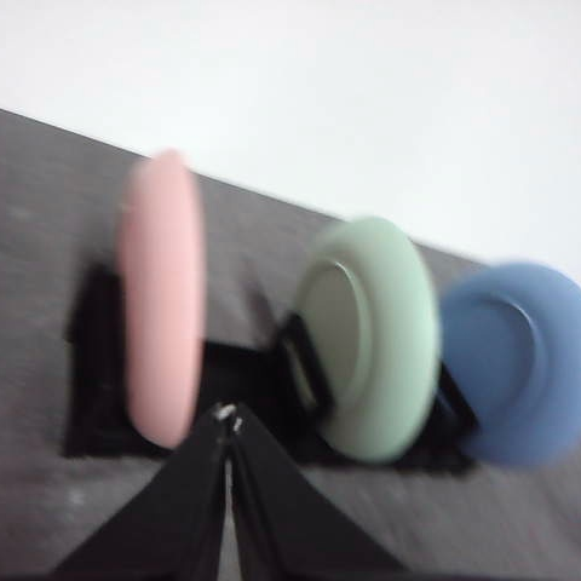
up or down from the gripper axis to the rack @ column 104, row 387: down
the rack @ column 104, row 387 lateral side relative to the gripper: left
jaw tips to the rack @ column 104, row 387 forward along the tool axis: 190mm
